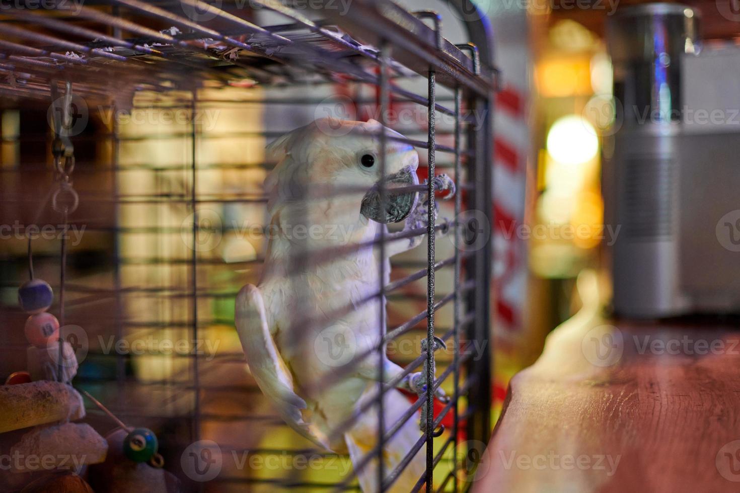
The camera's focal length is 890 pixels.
Which is nearer to the camera, would you say: the textured metal rod near <429, 286> or the vertical cage bar near <193, 272>? Answer: The textured metal rod
